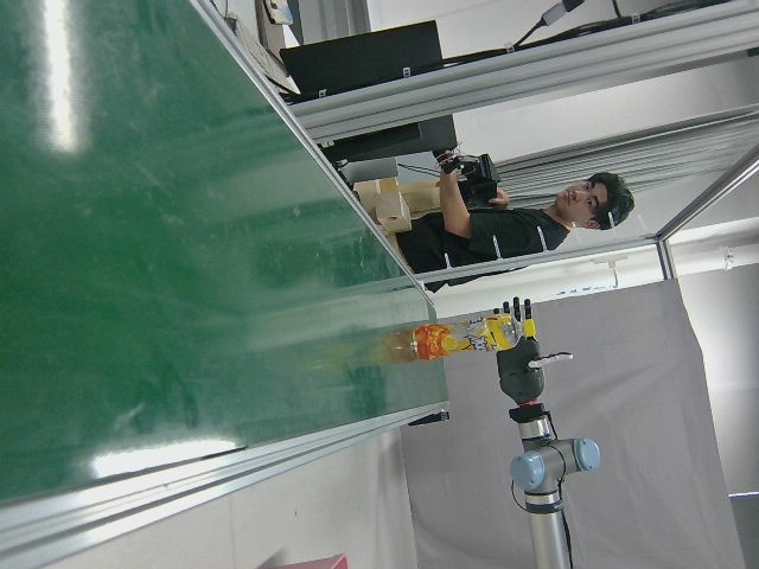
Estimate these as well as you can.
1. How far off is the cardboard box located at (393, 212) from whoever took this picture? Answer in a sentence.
In this image, the depth of the cardboard box located at (393, 212) is roughly 197.0 centimeters.
